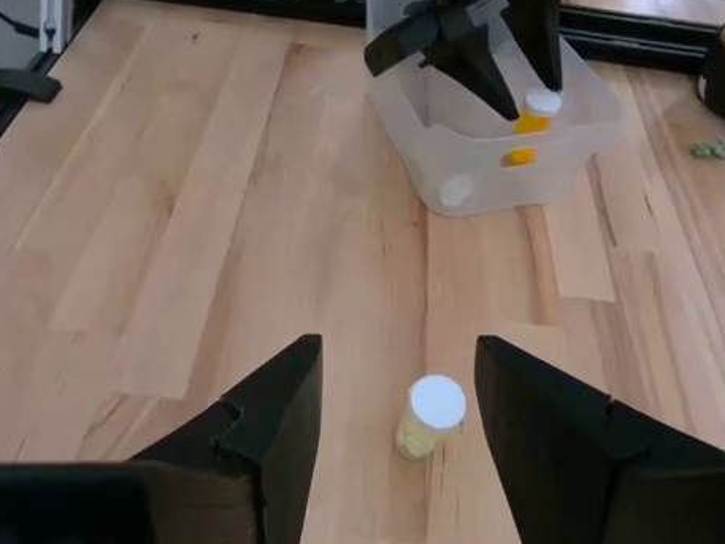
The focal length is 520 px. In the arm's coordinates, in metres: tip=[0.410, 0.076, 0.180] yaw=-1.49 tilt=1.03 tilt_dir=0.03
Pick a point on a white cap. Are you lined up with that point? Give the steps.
White cap: pixel (435, 395)
Spot straight below the gripper: (344, 534)
Offset right in the picture ~ 0.038 m
Offset up in the picture ~ 0.048 m
Picture right, in the arm's axes = (cos(yaw), sin(yaw)) = (cos(-1.49), sin(-1.49)) = (0.081, -0.997)
Picture up, in the arm's axes = (-sin(yaw), cos(yaw)) = (0.997, 0.081)
Move = offset right * picture right + offset up * picture up = 0.038 * (0.081, -0.997) + 0.048 * (0.997, 0.081) = (0.051, -0.034) m
Target = tip + move = (0.410, 0.076) + (0.051, -0.034) = (0.461, 0.042) m
Distance to move = sqrt(0.051**2 + (-0.034)**2) = 0.061 m
Lined up (within 0.02 m)? 0.061 >= 0.02, so no
